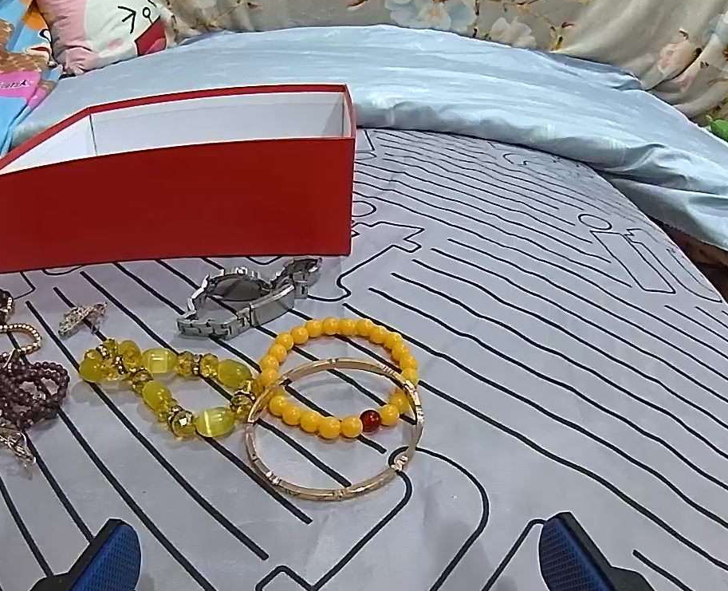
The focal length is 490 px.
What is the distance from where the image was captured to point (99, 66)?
2.901 feet

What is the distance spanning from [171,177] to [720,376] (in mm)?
299

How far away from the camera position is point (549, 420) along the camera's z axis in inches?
6.93

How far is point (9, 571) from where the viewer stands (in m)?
0.107

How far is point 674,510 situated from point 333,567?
12.5 centimetres

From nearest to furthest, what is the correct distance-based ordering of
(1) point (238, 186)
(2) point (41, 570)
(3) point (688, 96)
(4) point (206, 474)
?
(2) point (41, 570), (4) point (206, 474), (1) point (238, 186), (3) point (688, 96)

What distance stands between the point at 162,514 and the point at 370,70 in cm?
69.5

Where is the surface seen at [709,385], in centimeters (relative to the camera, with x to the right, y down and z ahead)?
(17.1, 3.6, 19.9)

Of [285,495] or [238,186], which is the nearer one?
[285,495]

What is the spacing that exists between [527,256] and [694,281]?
12.9 cm

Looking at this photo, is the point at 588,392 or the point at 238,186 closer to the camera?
the point at 588,392

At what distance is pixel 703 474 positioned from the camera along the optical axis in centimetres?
15.5

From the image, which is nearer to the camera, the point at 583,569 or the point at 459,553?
the point at 583,569

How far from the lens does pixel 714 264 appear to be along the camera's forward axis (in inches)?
20.09

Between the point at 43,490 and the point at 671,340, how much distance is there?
0.293m

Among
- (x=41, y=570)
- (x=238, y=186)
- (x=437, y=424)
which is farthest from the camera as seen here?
(x=238, y=186)

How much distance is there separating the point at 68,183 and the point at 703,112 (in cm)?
138.6

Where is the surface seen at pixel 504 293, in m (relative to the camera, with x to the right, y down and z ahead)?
(0.072, -0.002, 0.248)

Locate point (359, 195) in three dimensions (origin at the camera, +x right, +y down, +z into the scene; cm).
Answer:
(-0.3, -7.2, 34.7)

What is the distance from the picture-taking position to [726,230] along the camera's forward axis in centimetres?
47.5

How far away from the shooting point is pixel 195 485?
146mm

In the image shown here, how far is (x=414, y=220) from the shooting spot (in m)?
0.315

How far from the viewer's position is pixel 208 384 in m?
0.186
